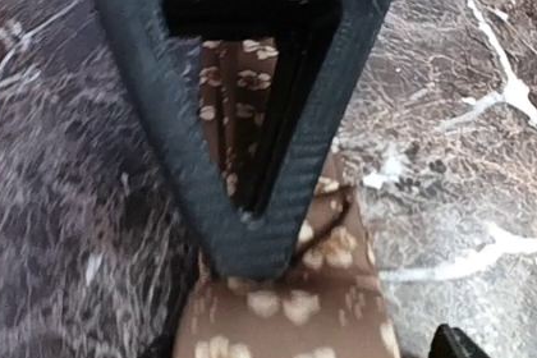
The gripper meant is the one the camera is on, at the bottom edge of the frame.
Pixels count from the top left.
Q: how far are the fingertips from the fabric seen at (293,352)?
1.0 in in a straight line.
